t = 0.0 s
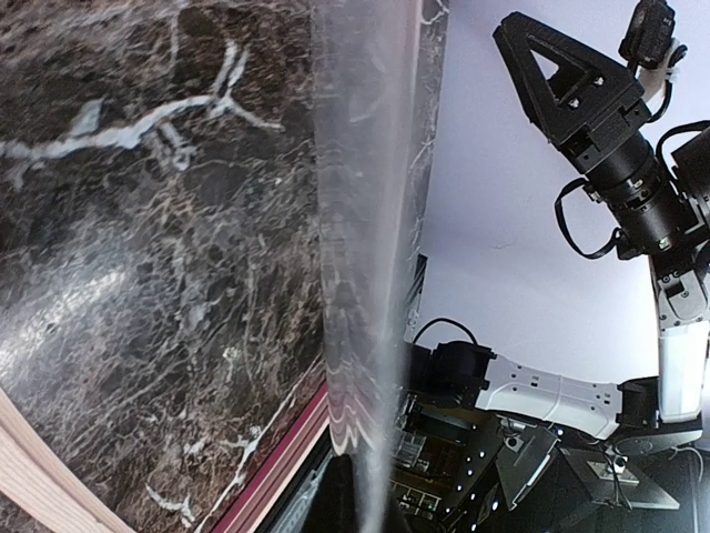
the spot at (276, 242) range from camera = 8.0 inches
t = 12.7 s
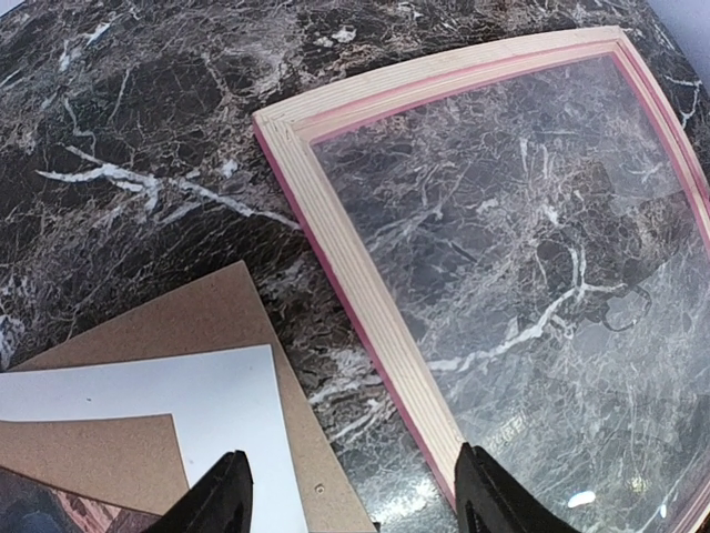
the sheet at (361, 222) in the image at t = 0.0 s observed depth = 8.5 inches
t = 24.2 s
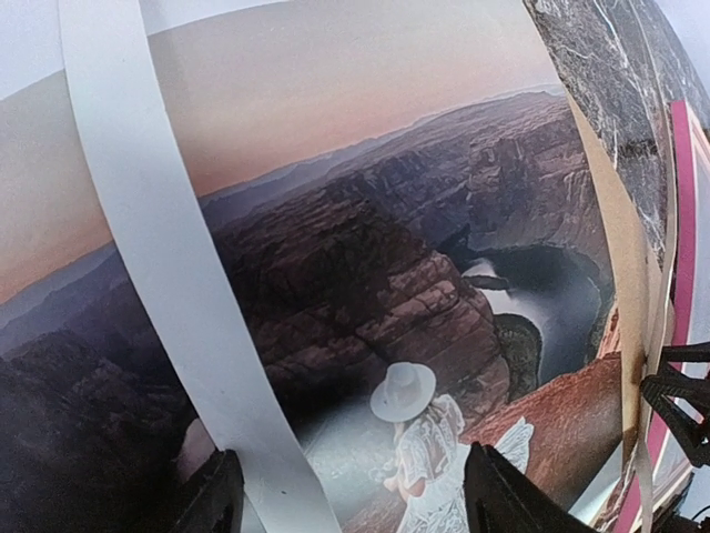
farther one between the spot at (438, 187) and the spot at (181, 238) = The spot at (438, 187)
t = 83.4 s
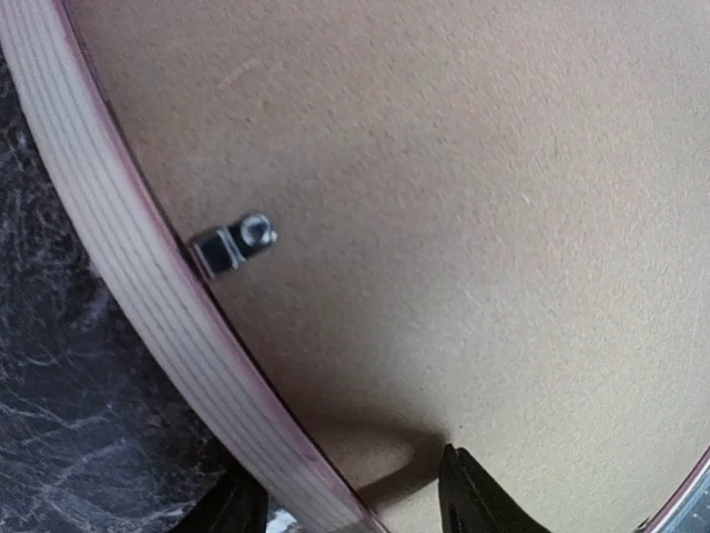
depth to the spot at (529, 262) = 3.8 inches
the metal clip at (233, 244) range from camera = 3.3 inches
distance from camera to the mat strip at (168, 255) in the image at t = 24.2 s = 3.5 inches
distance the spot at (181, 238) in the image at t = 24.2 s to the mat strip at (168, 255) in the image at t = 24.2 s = 0.2 inches
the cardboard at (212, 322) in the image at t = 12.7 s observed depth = 6.2 inches
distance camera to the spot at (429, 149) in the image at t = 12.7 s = 7.7 inches
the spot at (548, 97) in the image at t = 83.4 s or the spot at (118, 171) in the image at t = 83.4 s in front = The spot at (118, 171) in the image at t = 83.4 s
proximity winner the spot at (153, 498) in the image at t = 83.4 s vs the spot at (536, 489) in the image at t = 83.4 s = The spot at (153, 498) in the image at t = 83.4 s
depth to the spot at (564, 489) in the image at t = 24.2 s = 6.9 inches
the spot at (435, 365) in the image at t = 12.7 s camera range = 7.0 inches
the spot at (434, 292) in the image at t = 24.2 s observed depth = 4.8 inches
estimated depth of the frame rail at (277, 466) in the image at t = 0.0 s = 10.5 inches
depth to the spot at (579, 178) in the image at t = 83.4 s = 3.8 inches
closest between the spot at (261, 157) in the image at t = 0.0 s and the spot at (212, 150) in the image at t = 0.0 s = The spot at (212, 150) in the image at t = 0.0 s
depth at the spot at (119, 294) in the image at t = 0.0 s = 4.5 inches
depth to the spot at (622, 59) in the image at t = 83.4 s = 3.8 inches
